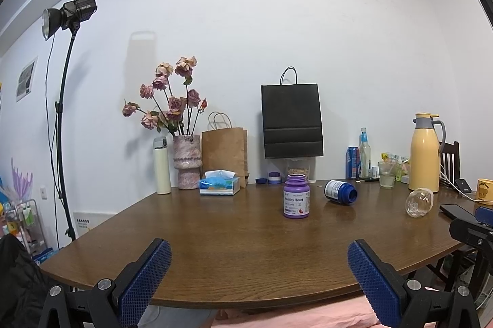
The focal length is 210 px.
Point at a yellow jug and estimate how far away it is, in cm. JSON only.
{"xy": [425, 161], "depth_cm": 60.5}
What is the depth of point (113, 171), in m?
0.96
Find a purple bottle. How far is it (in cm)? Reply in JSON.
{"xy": [297, 189], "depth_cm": 47.1}
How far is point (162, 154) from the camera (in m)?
0.78
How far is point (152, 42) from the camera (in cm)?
85.3
